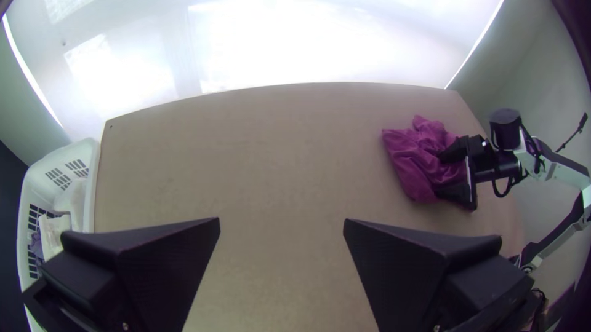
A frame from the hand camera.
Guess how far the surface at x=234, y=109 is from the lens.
roughly 41.5 cm

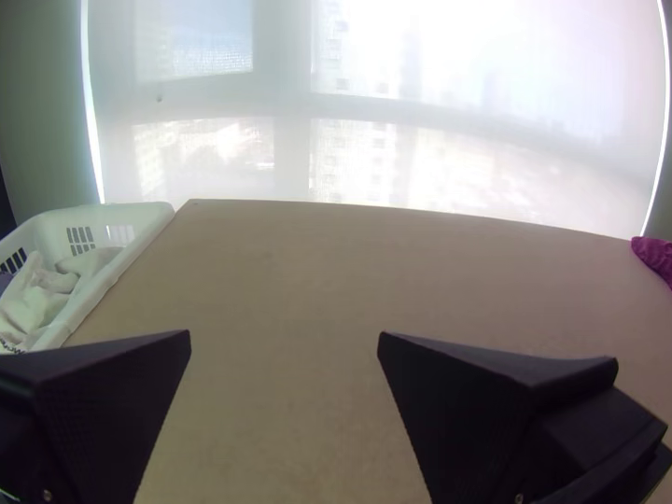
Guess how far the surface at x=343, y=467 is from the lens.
roughly 17.8 cm

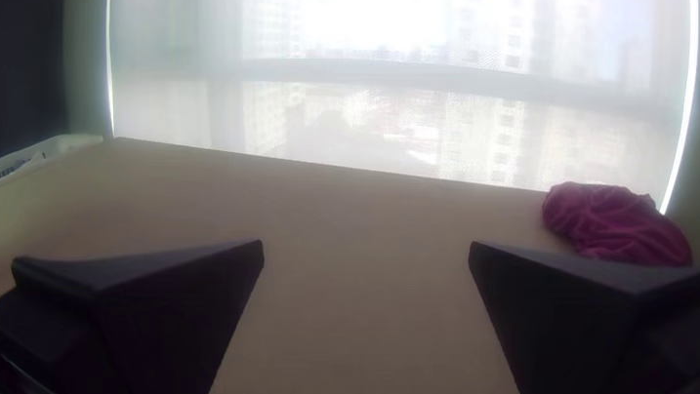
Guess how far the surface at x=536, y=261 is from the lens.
roughly 6.8 cm

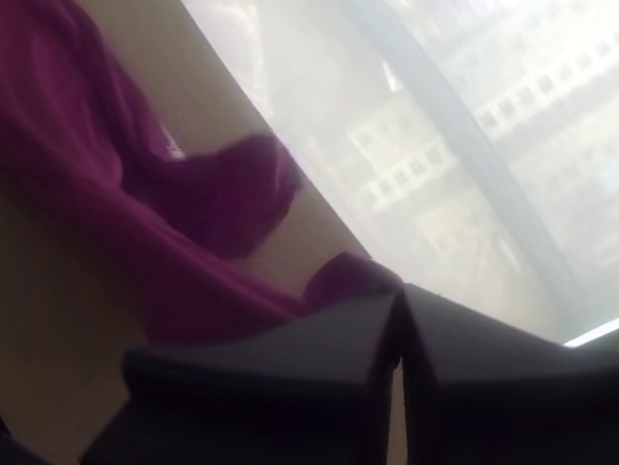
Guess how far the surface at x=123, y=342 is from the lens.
roughly 29.1 cm

